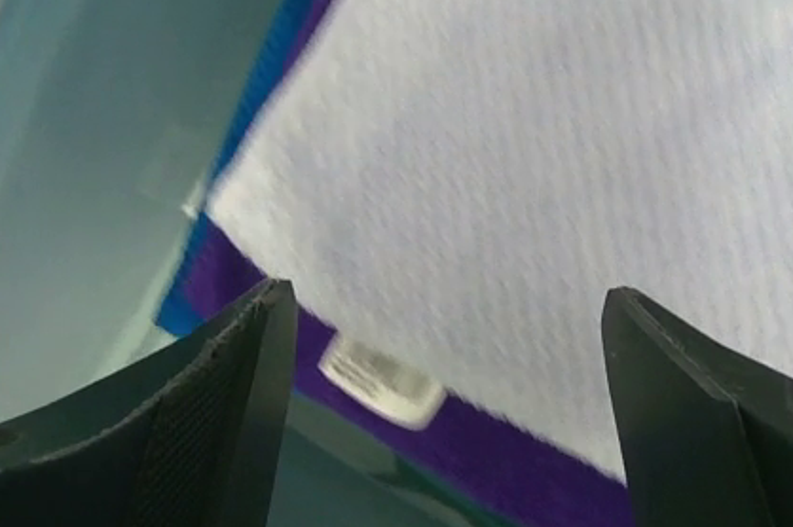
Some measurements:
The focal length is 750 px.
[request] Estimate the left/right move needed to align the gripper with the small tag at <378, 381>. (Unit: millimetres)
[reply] Something like 19 millimetres left.
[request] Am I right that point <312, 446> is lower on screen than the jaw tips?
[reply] Yes.
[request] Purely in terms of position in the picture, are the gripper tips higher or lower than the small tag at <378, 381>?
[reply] The gripper tips are higher in the picture.
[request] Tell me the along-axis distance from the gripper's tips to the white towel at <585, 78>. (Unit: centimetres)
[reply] About 7 centimetres, forward only.
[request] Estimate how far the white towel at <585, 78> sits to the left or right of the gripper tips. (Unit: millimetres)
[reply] Roughly 35 millimetres right.
